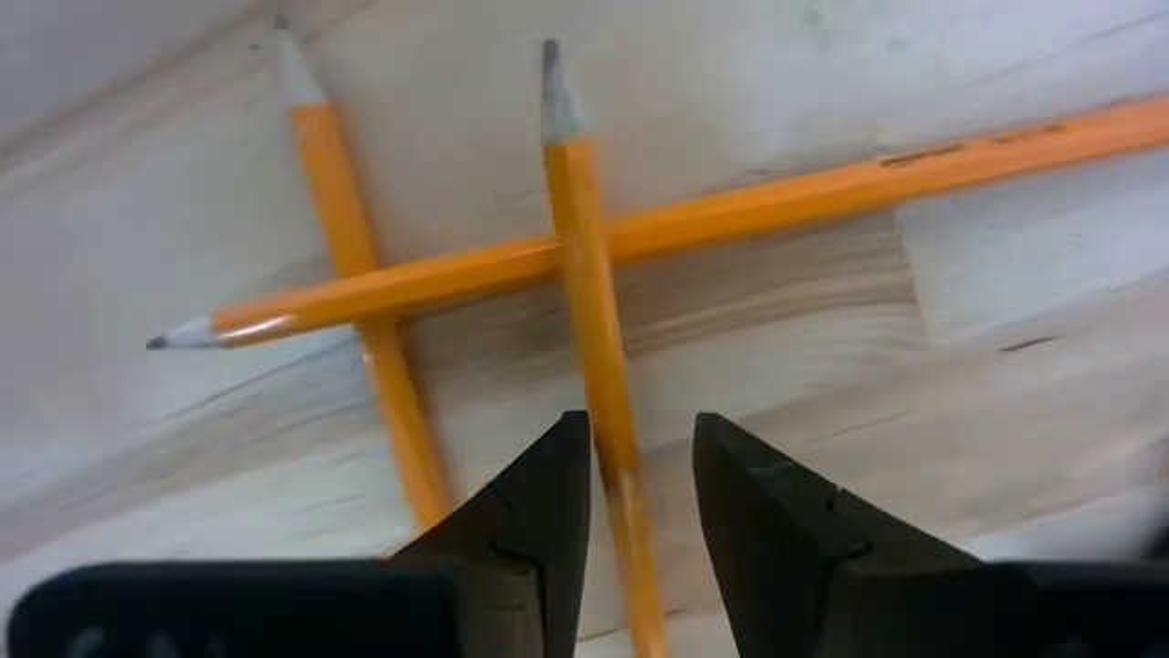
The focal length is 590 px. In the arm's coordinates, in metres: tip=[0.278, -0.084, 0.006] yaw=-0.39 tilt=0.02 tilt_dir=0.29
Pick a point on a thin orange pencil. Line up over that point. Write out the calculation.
Thin orange pencil: at (315, 117)
Going straight down, the gripper lands at: (644, 437)
Offset right in the picture ≈ -0.056 m
Offset up in the picture ≈ 0.056 m
Picture right, in the arm's axes = (cos(yaw), sin(yaw)) = (cos(-0.39), sin(-0.39)) = (0.925, -0.380)
Picture up, in the arm's axes = (-sin(yaw), cos(yaw)) = (0.380, 0.925)
Move = offset right * picture right + offset up * picture up = -0.056 * (0.925, -0.380) + 0.056 * (0.380, 0.925) = (-0.031, 0.073) m
New position = tip + move = (0.278, -0.084) + (-0.031, 0.073) = (0.247, -0.011) m
Length of the move = sqrt((-0.031)^2 + 0.073^2) = 0.079 m
Lined up before the move (within 0.02 m)? 0.079 >= 0.02, so no
